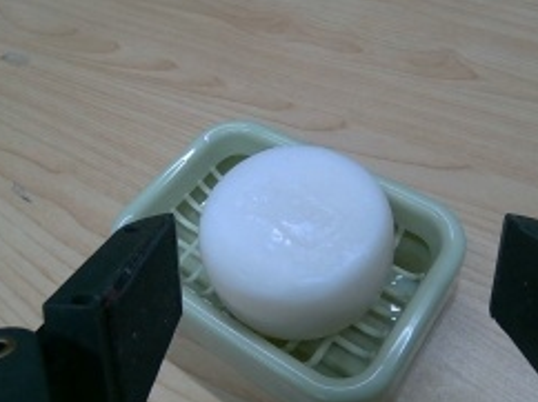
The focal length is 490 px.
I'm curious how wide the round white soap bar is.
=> Somewhere near 6.3 cm.
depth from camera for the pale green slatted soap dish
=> Its depth is about 15.6 cm.
